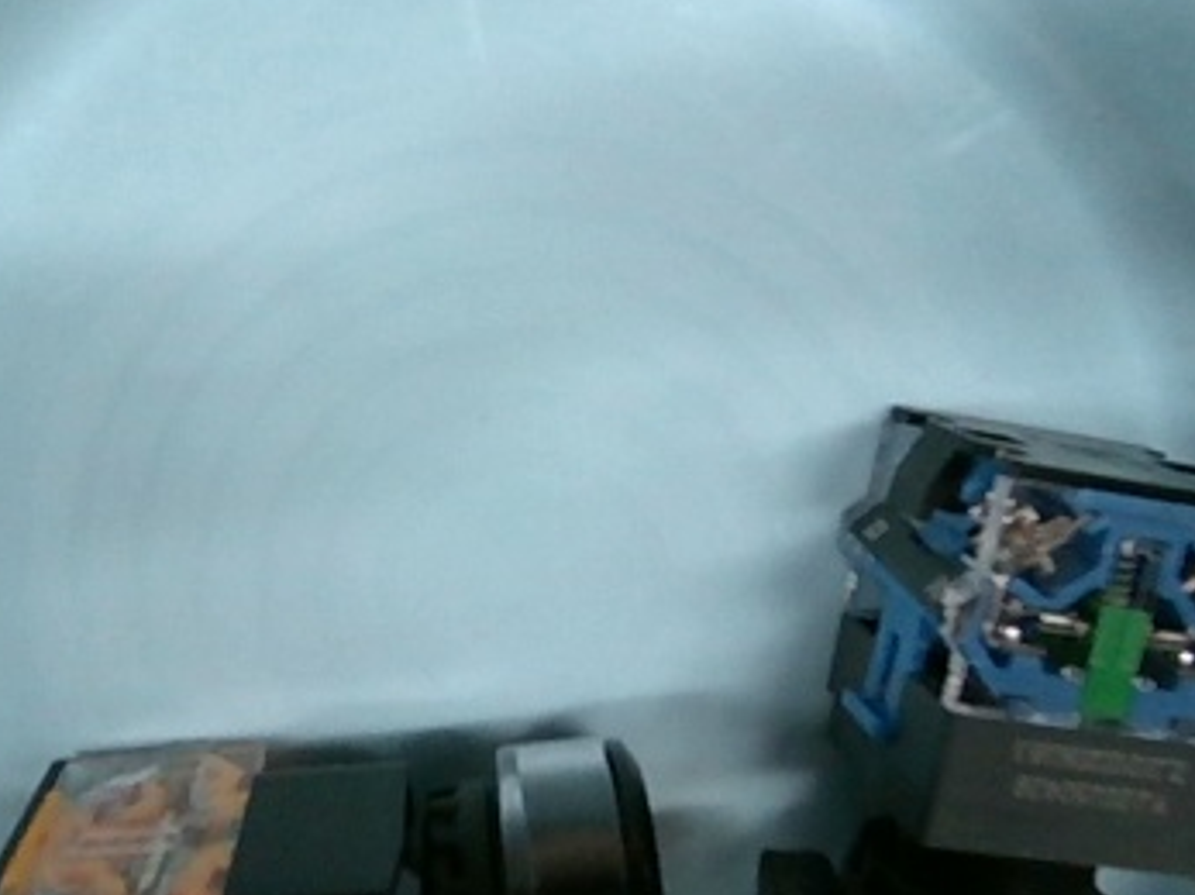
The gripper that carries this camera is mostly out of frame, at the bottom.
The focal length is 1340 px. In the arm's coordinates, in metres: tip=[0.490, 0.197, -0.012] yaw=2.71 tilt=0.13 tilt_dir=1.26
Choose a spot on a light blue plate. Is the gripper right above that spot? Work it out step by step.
Light blue plate: pixel (342, 246)
Going straight down, the gripper lands at: (371, 884)
Gap right in the image: about -0.001 m
Gap up in the image: about 0.079 m
Image right, in the arm's axes = (cos(yaw), sin(yaw)) = (cos(2.71), sin(2.71)) = (-0.908, 0.418)
Image up, in the arm's axes = (-sin(yaw), cos(yaw)) = (-0.418, -0.908)
Move = gap right * image right + gap up * image up = -0.001 * (-0.908, 0.418) + 0.079 * (-0.418, -0.908) = (-0.032, -0.072) m
New position = tip + move = (0.490, 0.197) + (-0.032, -0.072) = (0.458, 0.125) m
Length of the move = sqrt((-0.032)^2 + (-0.072)^2) = 0.079 m
Lined up (within 0.02 m)? 0.079 >= 0.02, so no
